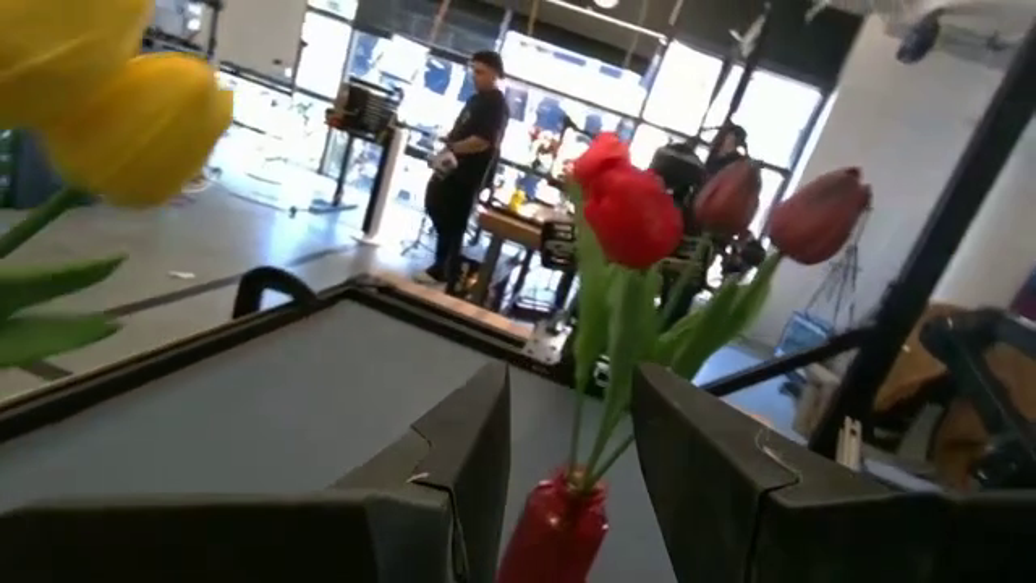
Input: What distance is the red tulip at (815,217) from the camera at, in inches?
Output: Roughly 9.0 in from the viewpoint.
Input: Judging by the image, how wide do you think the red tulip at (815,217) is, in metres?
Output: It's about 0.030 m across.
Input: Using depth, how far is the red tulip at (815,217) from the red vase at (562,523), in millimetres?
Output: I'd say 206 mm.
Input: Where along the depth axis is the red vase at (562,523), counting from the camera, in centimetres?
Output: Approximately 29.7 cm.
